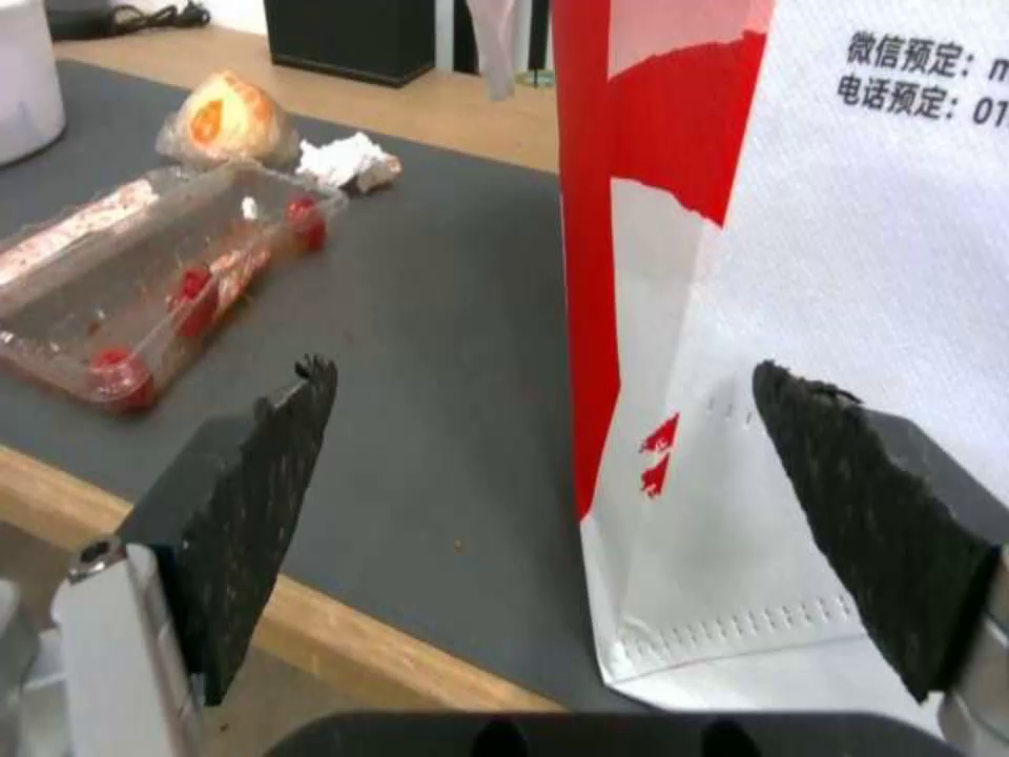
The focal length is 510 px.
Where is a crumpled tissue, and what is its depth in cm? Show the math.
Position in the image: (346, 164)
Edges: (302, 154), (401, 169)
Span in the image = sqrt((401 - 302)^2 + (169 - 154)^2) = 100 px
Physical span: about 8.6 cm
Depth = focal length * physical span / span in the image = 510 * 8.6 / 100 = 43.9 cm
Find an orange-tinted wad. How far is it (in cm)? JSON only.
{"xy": [226, 121], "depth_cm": 44.0}
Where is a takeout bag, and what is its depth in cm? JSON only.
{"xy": [820, 315], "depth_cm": 12.4}
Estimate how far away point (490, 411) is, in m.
0.29
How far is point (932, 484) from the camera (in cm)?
8.0
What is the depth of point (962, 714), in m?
0.07
